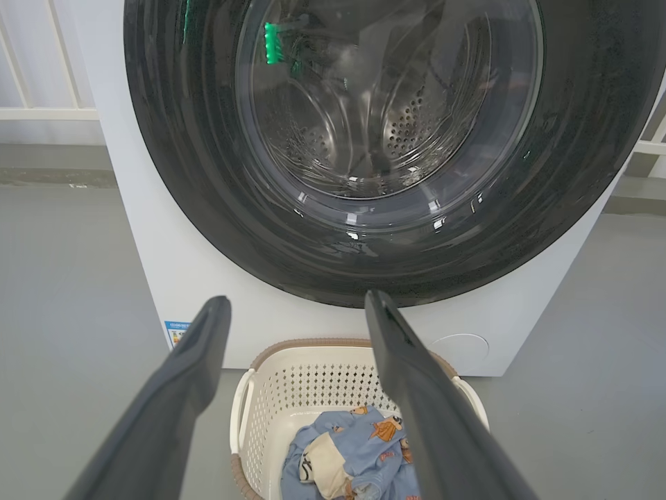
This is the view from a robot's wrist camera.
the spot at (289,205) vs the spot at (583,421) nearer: the spot at (289,205)
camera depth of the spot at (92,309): 0.64 metres
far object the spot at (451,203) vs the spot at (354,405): the spot at (354,405)
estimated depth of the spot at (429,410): 0.07 metres
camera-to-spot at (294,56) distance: 0.33 metres
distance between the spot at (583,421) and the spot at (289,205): 0.57 metres
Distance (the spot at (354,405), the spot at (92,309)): 0.53 metres
